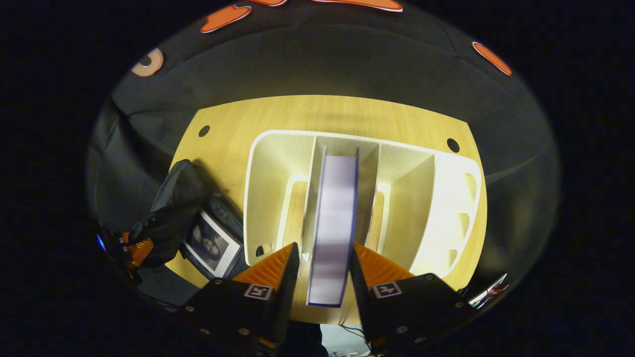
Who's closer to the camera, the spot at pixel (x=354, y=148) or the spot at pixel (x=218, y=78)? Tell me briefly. The spot at pixel (x=354, y=148).
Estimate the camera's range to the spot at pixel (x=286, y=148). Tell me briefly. Around 229 mm.
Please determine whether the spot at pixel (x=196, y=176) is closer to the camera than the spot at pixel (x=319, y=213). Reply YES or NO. NO
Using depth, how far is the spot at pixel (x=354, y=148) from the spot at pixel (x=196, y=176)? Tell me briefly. Close to 401 mm.
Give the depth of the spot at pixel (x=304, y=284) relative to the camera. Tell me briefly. Estimated at 296 mm.
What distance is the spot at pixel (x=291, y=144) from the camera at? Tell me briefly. Approximately 217 mm.
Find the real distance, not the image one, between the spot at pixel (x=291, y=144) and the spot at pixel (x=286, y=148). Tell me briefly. Somewhere around 16 mm.
